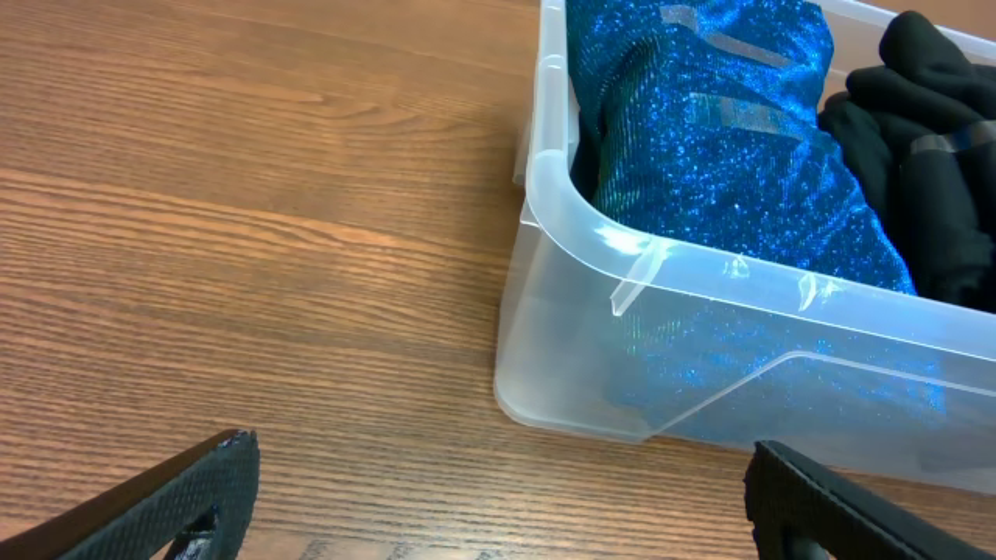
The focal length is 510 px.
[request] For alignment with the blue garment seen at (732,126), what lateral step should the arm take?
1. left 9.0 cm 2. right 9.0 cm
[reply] 2
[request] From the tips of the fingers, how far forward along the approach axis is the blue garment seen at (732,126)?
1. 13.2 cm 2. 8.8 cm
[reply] 1
